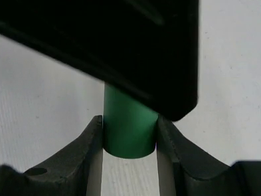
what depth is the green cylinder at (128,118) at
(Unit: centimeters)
12.6 cm
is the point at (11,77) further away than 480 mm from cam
no
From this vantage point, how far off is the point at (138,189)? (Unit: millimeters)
292 mm
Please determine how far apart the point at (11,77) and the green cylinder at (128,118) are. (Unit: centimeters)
21.5 cm
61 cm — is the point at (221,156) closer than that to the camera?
yes
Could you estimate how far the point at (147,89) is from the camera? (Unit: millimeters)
86 mm
